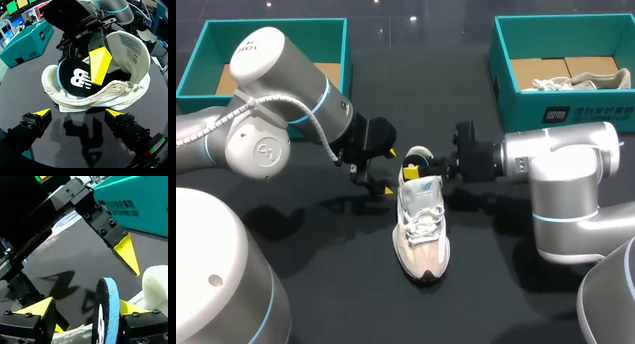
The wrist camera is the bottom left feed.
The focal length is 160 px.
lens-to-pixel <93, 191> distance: 148 millimeters
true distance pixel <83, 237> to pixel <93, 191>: 504 millimeters
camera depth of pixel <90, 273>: 391 millimeters
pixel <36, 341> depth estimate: 73 millimeters
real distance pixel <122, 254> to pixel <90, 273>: 248 millimeters
